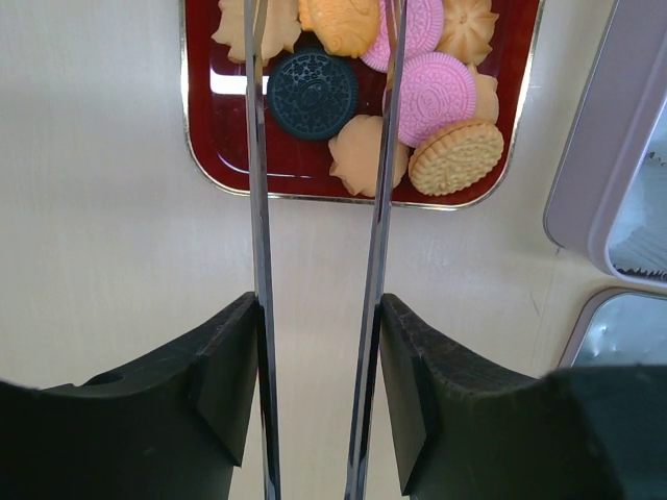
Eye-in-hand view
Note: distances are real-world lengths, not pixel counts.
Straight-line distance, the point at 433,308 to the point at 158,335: 17.8 centimetres.
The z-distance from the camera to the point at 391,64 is 19.6 centimetres.
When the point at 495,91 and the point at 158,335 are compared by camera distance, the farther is the point at 158,335.
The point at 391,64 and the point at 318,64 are 3.5 centimetres apart.
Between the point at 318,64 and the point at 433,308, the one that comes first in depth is the point at 318,64.
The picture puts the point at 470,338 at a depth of 26.7 centimetres.
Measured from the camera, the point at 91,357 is 27.0 centimetres away.
